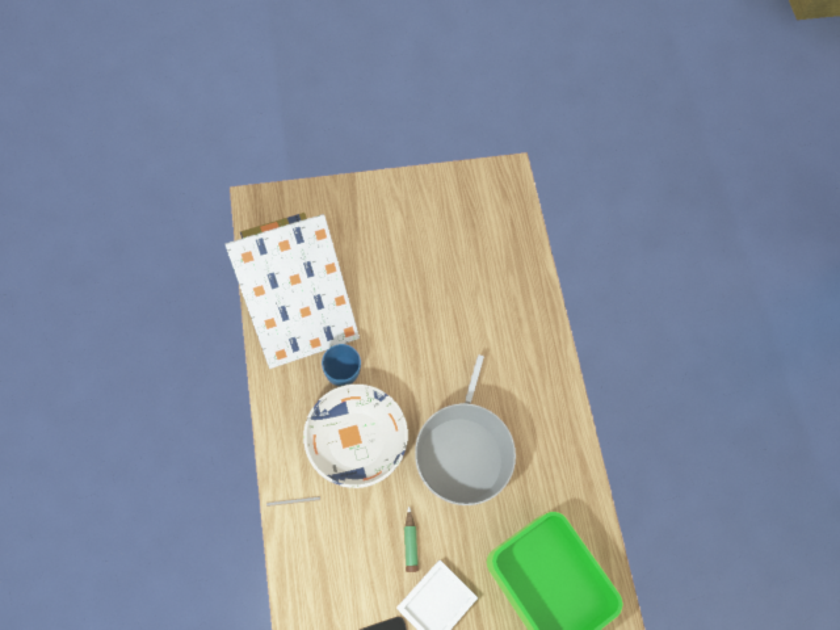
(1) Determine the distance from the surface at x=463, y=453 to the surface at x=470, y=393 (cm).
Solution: 9 centimetres
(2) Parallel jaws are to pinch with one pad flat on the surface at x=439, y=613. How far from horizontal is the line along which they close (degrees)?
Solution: 90°
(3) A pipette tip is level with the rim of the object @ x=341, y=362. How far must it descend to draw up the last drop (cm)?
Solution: 5 centimetres
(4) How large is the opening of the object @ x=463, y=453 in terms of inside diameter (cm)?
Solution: 14 centimetres
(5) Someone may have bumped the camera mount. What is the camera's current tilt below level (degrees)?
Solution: 70°
